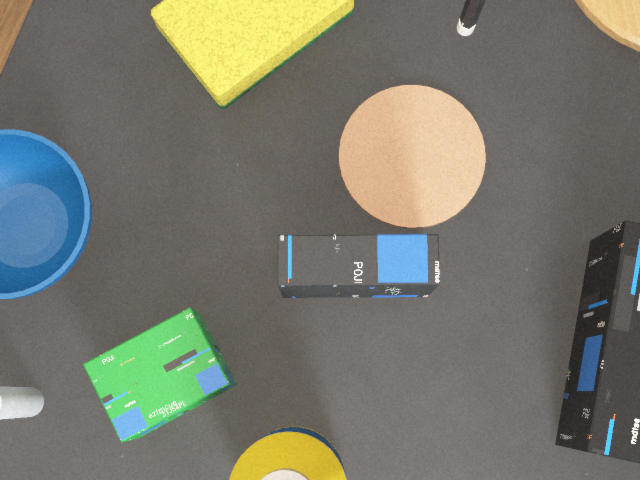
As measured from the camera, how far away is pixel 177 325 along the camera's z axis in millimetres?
532

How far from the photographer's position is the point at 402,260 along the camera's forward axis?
1.697ft

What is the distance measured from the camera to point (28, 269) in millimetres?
582

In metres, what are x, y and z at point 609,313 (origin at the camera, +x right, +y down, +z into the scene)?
(0.156, 0.040, 0.512)

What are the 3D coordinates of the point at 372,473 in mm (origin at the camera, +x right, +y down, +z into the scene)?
(31, 139, 568)

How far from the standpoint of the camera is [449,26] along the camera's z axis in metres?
0.612

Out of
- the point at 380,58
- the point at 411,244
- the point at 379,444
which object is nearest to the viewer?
the point at 411,244

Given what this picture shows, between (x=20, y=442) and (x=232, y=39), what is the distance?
0.275m

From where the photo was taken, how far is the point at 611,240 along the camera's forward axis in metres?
0.539

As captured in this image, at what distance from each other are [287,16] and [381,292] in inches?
7.01

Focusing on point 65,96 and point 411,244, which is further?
point 65,96

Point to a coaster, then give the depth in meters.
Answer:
(412, 156), 0.594 meters

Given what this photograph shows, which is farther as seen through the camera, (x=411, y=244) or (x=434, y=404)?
(x=434, y=404)

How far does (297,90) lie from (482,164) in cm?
12.6

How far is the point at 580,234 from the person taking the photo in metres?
0.590

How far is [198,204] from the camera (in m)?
0.594

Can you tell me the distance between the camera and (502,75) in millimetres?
606

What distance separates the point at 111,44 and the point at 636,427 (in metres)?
0.391
